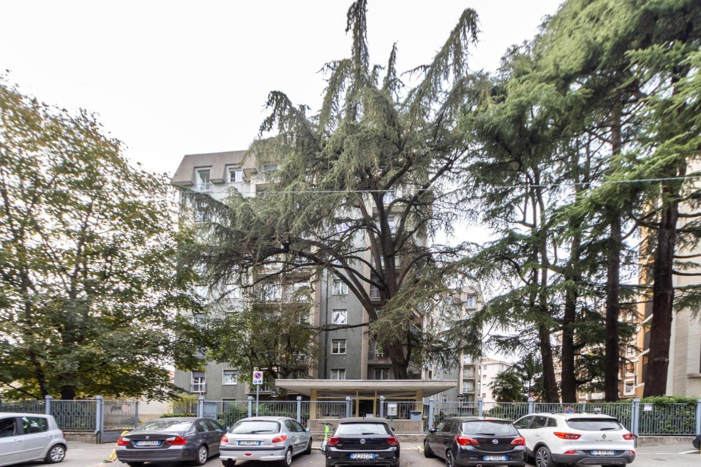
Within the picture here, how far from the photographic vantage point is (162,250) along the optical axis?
24.4 m

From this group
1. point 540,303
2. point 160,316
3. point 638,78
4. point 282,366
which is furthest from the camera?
point 282,366

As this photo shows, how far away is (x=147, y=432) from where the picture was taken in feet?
38.0

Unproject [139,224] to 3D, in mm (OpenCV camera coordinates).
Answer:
(-10650, -442, 23891)

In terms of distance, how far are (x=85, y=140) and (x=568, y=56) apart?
21.2 meters

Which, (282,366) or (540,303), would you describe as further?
(282,366)

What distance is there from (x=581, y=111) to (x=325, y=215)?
10.9 m

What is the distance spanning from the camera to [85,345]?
19.9 m

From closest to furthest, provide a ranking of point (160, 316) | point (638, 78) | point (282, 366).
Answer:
point (638, 78)
point (160, 316)
point (282, 366)

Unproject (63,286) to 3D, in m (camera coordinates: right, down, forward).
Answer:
(-13.06, 2.39, 21.53)

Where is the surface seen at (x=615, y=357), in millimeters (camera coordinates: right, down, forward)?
(11820, 5525, 21141)

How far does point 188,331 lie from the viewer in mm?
24531

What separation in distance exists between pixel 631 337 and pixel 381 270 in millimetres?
13169

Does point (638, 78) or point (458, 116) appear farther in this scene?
point (458, 116)

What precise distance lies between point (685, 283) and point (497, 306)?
20.0 metres

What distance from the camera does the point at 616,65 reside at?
17453 mm

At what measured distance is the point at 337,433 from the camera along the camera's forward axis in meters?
11.0

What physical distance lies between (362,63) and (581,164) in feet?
34.3

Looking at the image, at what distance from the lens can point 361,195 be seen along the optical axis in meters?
23.4

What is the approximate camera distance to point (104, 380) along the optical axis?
2388 centimetres

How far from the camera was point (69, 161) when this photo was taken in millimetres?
21672

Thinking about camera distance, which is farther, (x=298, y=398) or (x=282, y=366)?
(x=282, y=366)

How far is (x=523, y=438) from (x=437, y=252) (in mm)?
13794
